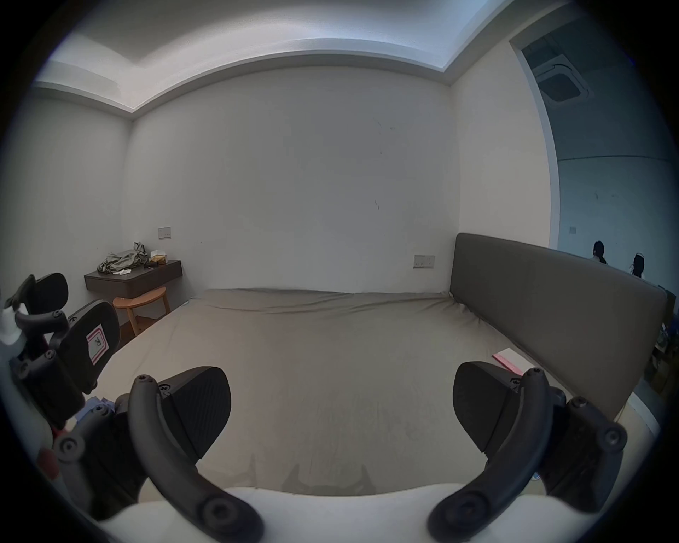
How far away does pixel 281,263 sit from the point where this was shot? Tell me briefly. The camera sees pixel 281,263 at a depth of 142.8 centimeters.
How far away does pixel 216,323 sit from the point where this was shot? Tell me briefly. The camera sees pixel 216,323 at a depth of 95.1 centimeters.
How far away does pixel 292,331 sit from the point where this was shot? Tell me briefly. The camera sees pixel 292,331 at a depth of 95.0 centimeters.
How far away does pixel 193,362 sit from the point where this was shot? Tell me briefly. The camera sees pixel 193,362 at a depth of 62.5 centimeters.
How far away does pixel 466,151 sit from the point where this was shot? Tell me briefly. The camera sees pixel 466,151 at a depth of 115.9 centimeters.
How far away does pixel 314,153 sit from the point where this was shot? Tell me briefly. The camera sees pixel 314,153 at a depth of 124.4 centimeters.
